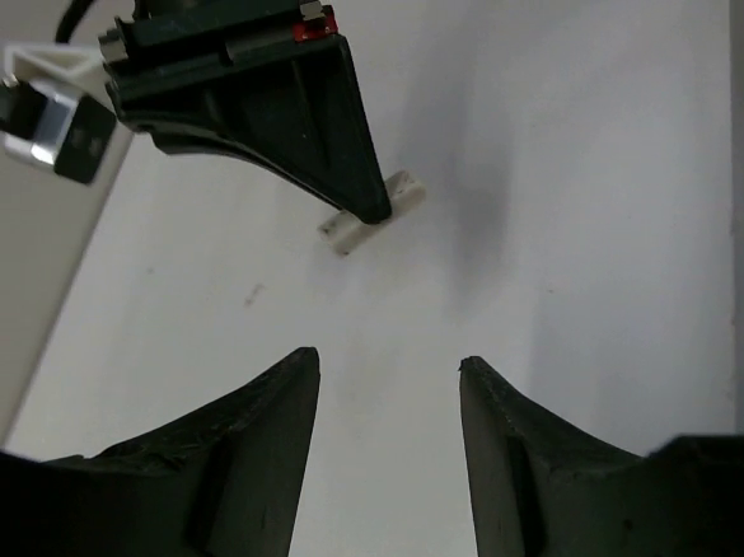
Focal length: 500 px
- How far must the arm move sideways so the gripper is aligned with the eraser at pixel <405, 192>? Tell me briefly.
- Around 0.4 cm right.
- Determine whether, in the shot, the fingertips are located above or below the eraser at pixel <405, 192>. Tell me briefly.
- In the shot, the fingertips are below the eraser at pixel <405, 192>.
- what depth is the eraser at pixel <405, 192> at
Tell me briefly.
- 24.5 cm.
